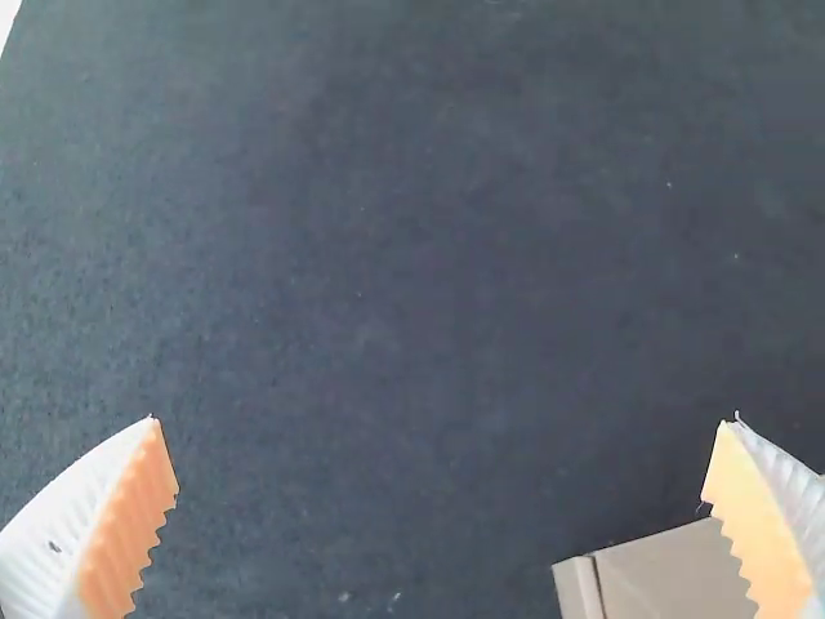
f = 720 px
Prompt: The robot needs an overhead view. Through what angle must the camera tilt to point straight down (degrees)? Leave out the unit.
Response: 25

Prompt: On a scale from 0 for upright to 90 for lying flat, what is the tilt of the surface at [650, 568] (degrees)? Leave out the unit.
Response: 89

